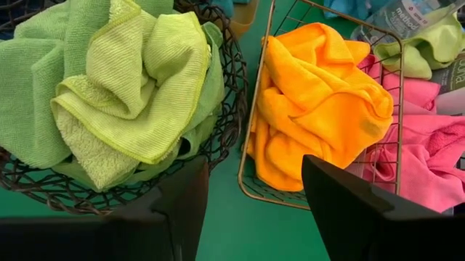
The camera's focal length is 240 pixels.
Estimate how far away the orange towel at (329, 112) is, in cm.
30.7
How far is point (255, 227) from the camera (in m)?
0.38
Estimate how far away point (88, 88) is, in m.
0.22
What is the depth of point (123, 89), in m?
0.21
